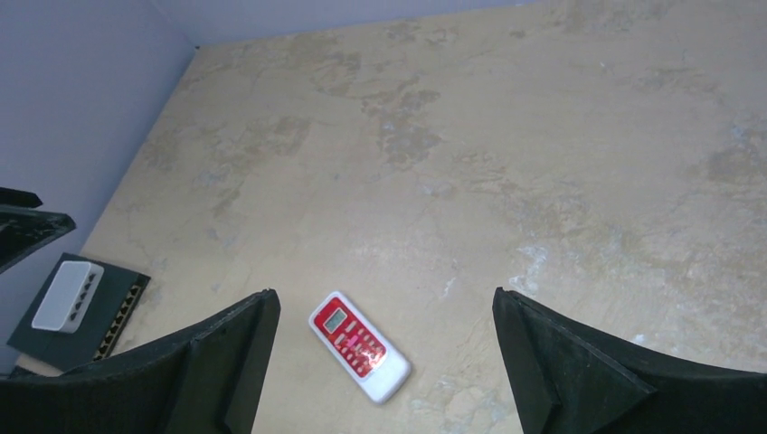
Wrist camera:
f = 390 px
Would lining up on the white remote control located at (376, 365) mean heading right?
Nope.
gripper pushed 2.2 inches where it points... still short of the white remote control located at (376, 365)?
Yep.
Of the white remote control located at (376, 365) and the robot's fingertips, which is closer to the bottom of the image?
The white remote control located at (376, 365).
